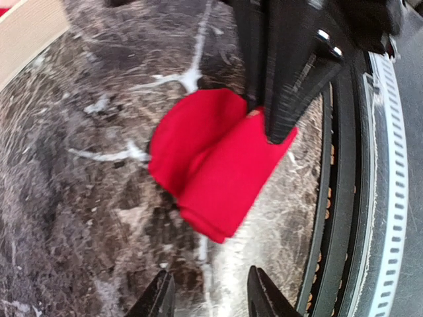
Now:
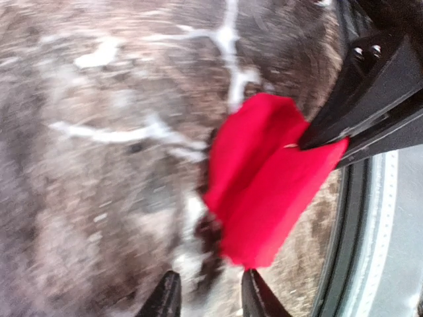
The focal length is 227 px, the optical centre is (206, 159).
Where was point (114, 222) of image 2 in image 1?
[102, 213]
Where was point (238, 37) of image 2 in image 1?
[201, 76]
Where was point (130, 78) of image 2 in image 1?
[117, 119]
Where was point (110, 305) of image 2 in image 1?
[95, 274]
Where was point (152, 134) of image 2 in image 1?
[130, 155]
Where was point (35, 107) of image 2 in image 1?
[60, 139]
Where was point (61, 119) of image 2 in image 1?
[74, 147]
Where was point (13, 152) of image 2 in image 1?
[44, 166]
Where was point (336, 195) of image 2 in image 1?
[314, 204]
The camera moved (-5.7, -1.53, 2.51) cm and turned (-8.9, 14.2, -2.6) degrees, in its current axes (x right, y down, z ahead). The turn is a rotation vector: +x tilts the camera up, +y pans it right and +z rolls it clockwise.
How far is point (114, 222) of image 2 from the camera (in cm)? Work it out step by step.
In image 1: (102, 213)
Lens distortion: too large to triangulate
Depth by eye: about 8.7 cm
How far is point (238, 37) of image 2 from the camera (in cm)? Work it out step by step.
In image 1: (201, 76)
Lens distortion: too large to triangulate
Depth by eye: about 12.0 cm
